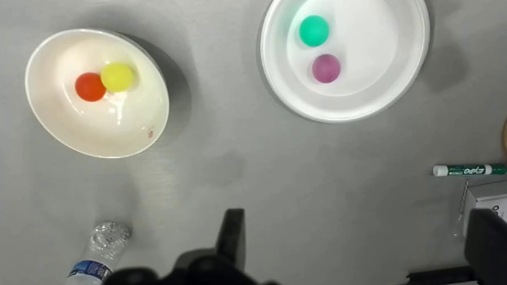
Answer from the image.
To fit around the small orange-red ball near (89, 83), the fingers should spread 36 mm.
